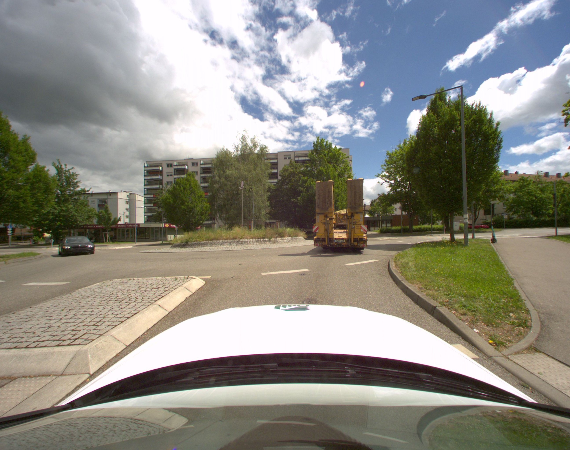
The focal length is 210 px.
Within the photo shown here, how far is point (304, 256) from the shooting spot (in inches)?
365

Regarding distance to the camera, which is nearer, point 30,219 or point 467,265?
point 467,265

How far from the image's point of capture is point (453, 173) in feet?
40.8

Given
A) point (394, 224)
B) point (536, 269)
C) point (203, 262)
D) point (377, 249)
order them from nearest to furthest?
point (536, 269)
point (203, 262)
point (377, 249)
point (394, 224)

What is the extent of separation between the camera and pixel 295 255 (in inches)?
376

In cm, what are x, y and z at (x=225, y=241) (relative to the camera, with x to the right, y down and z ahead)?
(-427, 115, 1435)

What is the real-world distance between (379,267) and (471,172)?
404 inches

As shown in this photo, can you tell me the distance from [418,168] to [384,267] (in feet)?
34.1

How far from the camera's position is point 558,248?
364 inches

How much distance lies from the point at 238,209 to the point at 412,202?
1163 inches

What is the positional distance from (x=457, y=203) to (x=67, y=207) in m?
53.6

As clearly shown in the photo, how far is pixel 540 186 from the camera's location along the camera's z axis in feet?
153

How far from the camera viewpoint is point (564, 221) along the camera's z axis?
136ft

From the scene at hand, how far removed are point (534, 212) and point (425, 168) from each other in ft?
173

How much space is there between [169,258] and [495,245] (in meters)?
17.0

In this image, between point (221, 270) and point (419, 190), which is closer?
point (221, 270)

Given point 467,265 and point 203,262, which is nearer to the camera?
point 467,265

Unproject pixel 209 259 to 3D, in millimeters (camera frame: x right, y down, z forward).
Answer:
(-3459, 1533, 9232)

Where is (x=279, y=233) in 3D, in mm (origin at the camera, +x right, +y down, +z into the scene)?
(-687, 760, 16143)

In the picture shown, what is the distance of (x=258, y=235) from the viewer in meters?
15.2

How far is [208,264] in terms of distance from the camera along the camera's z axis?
8.00 m

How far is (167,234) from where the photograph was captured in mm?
42448

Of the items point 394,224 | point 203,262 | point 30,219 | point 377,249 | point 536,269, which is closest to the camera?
point 536,269
